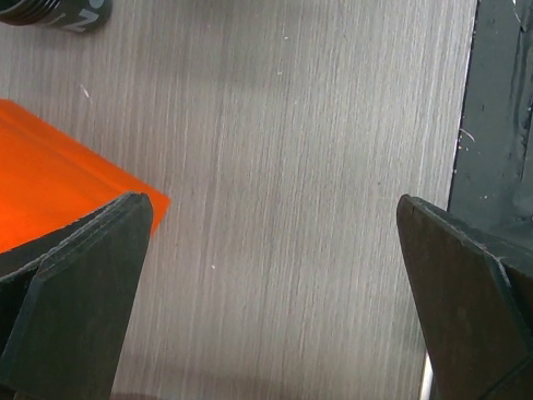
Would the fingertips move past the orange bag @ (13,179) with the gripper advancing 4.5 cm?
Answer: No.
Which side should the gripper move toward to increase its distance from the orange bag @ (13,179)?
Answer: Right.
